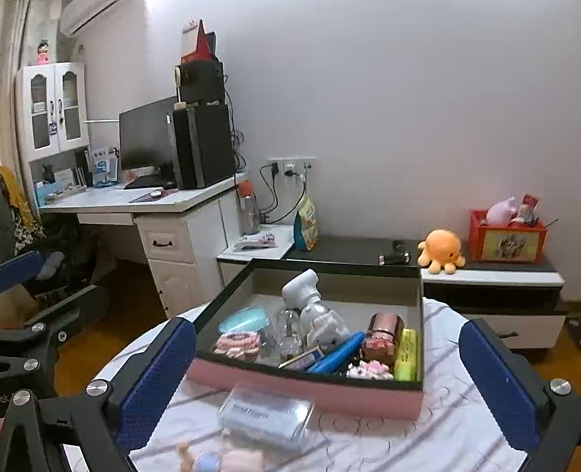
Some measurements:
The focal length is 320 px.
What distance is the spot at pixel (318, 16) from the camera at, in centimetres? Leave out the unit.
118.7
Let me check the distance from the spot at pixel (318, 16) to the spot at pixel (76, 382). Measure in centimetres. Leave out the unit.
211.3
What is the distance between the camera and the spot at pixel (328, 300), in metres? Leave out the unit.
0.490
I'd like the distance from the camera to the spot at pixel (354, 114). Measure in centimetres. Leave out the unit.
130.4
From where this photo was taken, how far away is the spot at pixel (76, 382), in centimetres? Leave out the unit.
119.2
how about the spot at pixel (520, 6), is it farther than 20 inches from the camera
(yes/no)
yes
